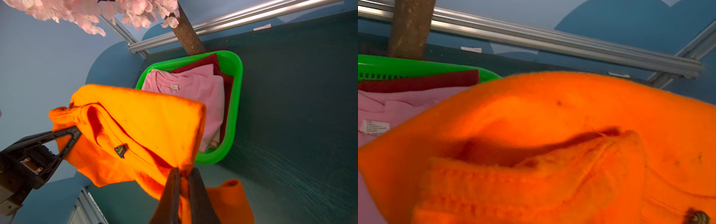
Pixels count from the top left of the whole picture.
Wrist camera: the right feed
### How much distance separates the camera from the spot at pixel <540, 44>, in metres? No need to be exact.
0.58

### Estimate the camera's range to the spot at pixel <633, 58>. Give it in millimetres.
730

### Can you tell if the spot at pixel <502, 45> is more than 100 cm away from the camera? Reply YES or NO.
NO.

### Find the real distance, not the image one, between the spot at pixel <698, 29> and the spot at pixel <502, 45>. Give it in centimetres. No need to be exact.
51

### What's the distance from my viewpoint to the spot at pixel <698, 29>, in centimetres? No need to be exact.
80

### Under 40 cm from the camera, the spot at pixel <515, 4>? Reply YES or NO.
NO.

